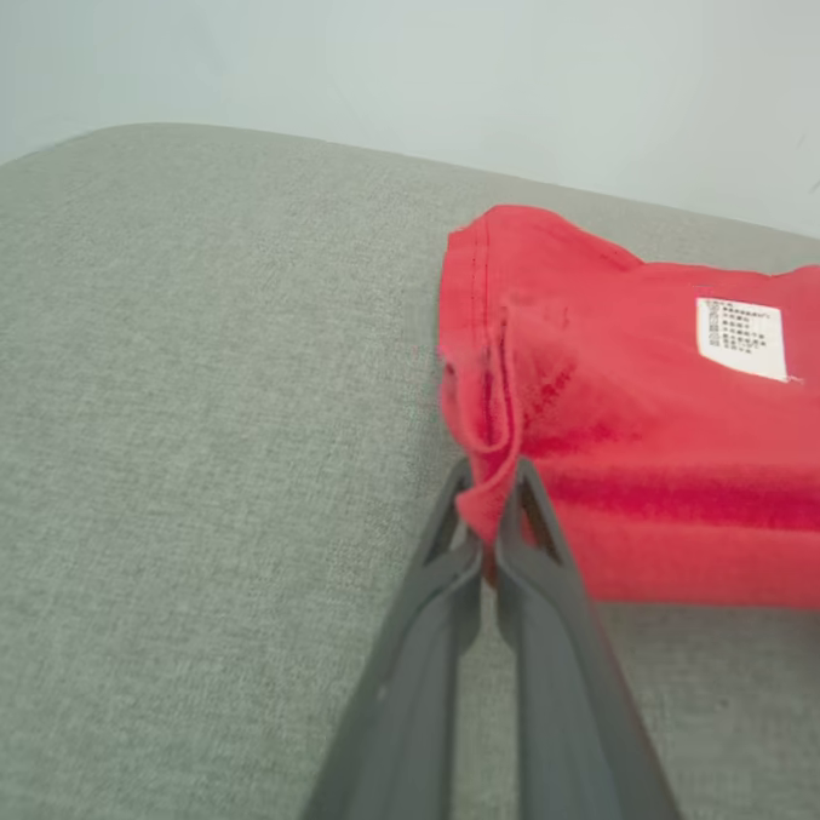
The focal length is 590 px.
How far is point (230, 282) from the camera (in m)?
0.24
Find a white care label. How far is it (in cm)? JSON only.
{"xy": [737, 325], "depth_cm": 24.2}
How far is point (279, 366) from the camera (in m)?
0.21
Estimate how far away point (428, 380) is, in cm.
21.0
